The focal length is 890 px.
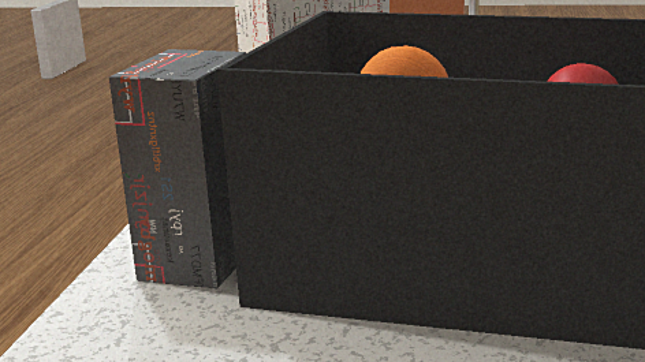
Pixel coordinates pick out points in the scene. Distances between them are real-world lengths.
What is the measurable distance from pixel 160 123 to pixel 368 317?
19.4cm

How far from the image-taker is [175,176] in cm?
64.0

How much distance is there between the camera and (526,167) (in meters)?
0.53

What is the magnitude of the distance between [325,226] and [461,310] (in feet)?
0.34

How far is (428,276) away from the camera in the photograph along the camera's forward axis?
57.7 centimetres

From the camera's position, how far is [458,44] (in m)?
0.71

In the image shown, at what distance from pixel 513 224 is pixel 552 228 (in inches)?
0.96

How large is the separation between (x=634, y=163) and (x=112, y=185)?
2.38 metres

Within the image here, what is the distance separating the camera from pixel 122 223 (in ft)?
8.11

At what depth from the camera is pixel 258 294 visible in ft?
2.06

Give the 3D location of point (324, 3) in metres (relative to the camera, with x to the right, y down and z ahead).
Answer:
(0.002, -0.176, 0.878)

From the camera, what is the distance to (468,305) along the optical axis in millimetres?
575

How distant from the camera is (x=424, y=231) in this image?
56.7cm

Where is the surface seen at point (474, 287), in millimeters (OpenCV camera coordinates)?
(98, 69, 569)

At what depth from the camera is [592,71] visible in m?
0.61

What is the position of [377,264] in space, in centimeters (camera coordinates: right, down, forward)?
(3.6, 5.4, 58.7)
